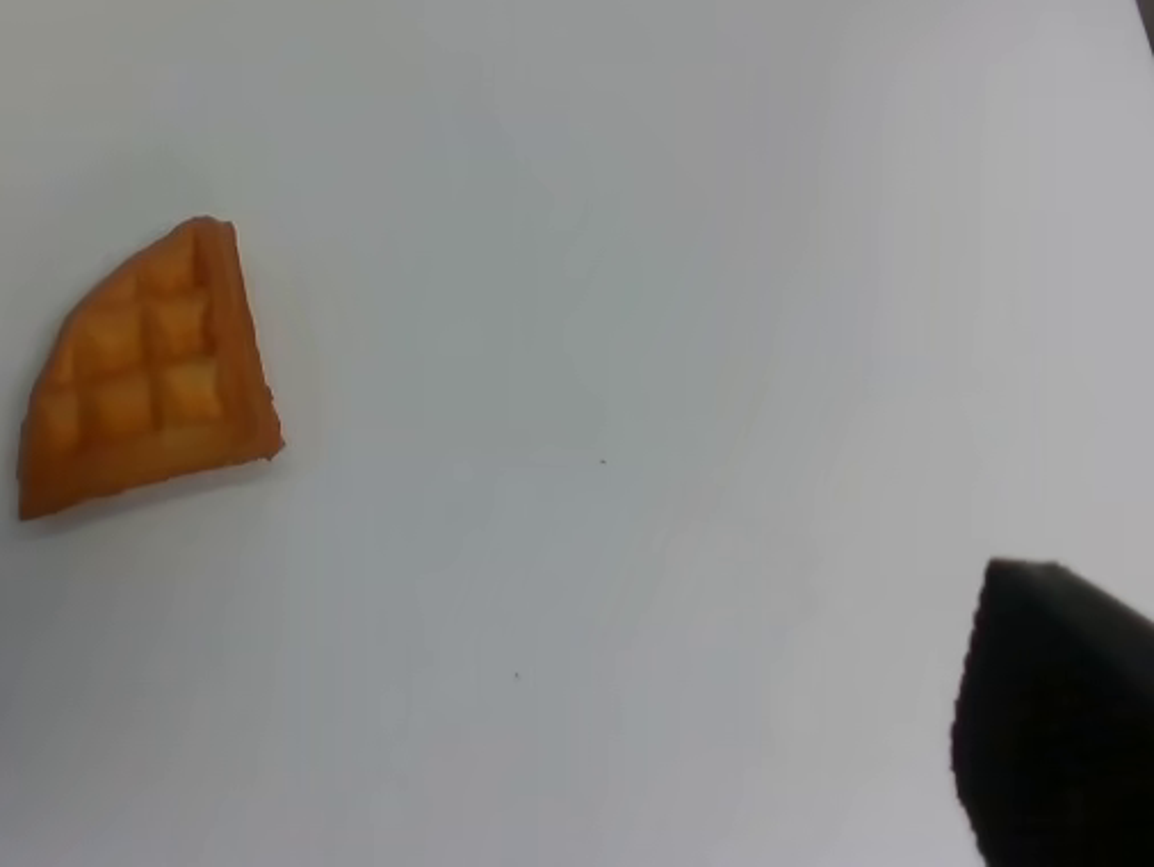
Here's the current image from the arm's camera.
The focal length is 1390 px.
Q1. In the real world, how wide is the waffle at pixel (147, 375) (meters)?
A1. 0.072 m.

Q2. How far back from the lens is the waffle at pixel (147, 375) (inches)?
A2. 17.6 in.

